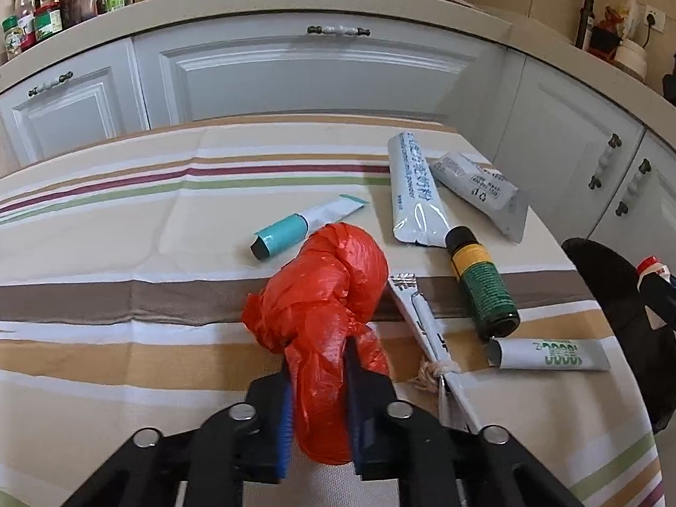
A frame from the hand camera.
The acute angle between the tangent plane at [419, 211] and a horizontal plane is 19 deg.
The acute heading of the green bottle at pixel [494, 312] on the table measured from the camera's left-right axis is 80 deg.
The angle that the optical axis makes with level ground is 45 deg.
